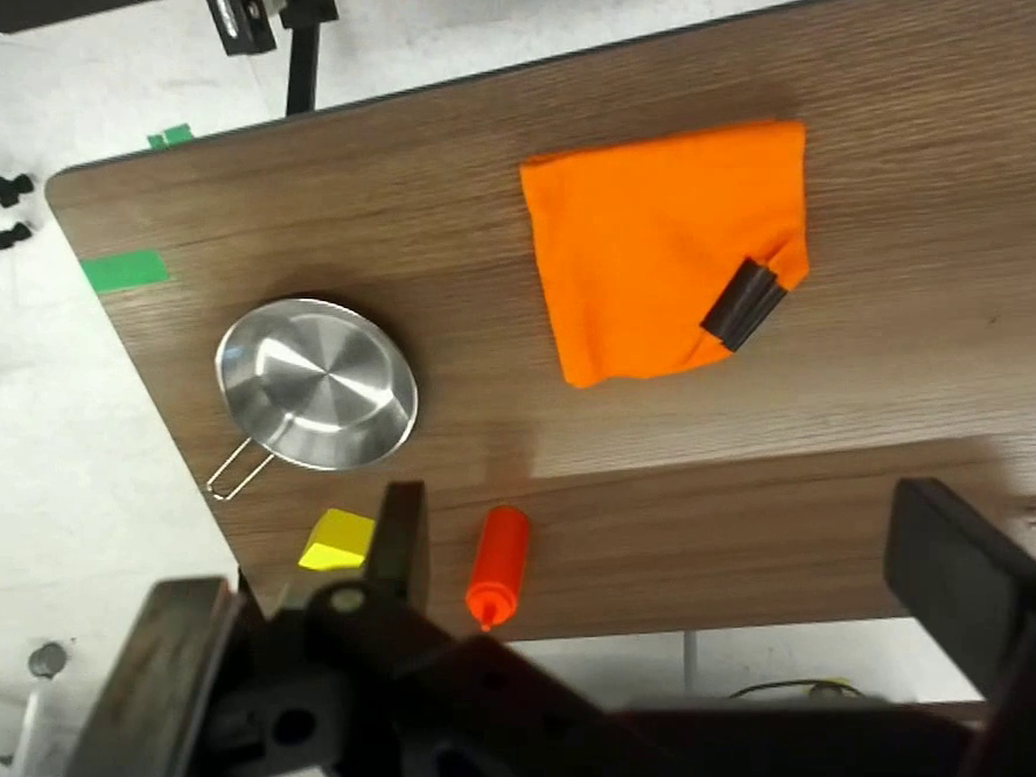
How far back from the lens is the orange cloth?
A. 0.505 m
B. 0.254 m
Answer: A
Could a parallel gripper set to 0.063 m close around the orange cloth?
A. No
B. Yes
Answer: A
Estimate the camera's range to the brown table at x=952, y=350.
A. 0.331 m
B. 0.534 m
Answer: B
Estimate depth: the dark strip.
A. 0.234 m
B. 0.506 m
Answer: B
Report the point-to-point distance between the orange cloth at x=656, y=240 and the brown table.
A. 0.129 m
B. 0.201 m
Answer: B
